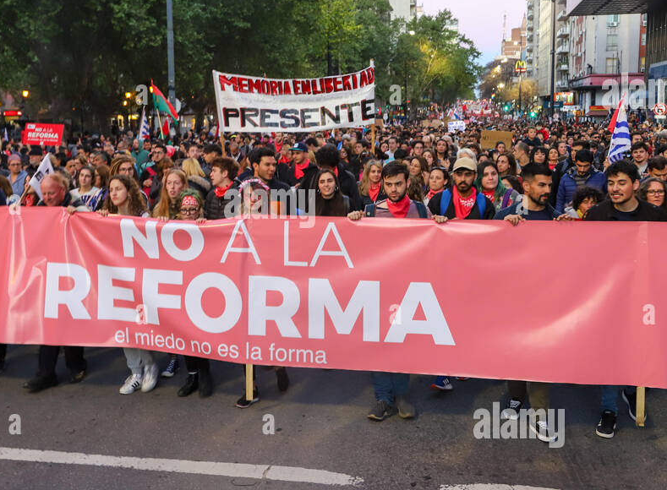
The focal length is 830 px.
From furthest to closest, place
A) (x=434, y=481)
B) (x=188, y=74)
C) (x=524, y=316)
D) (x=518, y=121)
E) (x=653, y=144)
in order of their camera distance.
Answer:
(x=518, y=121)
(x=188, y=74)
(x=653, y=144)
(x=524, y=316)
(x=434, y=481)

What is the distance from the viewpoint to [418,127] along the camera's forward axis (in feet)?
143

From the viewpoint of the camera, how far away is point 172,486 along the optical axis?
4.91 metres

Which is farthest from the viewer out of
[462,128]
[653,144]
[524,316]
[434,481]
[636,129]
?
[462,128]

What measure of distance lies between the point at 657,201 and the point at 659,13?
204 feet

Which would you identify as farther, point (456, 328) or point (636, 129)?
point (636, 129)

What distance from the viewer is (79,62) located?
3495 centimetres

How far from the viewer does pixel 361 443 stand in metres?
5.70

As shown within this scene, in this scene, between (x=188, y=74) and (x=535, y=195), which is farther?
(x=188, y=74)

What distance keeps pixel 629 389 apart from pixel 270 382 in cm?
289

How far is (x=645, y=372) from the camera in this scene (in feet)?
19.2

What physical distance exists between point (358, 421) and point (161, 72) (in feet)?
119

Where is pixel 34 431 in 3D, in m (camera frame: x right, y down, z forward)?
(-2.16, 1.34, 5.85)

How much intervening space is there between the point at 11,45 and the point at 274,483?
32.1m

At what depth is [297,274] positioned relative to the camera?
20.7 feet

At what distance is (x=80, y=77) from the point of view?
115 feet

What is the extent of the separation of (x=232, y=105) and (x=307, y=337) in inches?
282

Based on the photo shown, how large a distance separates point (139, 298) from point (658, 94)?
58.0 meters

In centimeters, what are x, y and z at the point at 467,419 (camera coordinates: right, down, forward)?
(99, 129, 626)

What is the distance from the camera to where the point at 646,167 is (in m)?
10.6

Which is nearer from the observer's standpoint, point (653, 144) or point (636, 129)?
point (653, 144)

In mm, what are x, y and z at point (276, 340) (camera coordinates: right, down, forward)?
(-441, 732, 6325)

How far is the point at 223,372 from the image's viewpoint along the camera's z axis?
24.4 feet
